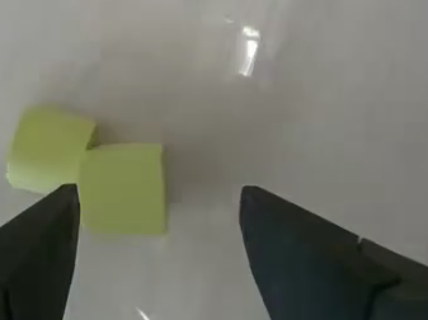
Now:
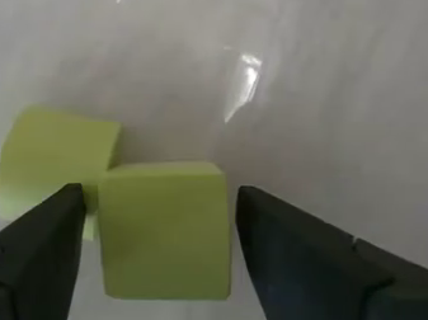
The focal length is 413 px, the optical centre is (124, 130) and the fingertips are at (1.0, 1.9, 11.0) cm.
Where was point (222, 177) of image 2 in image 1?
[163, 153]
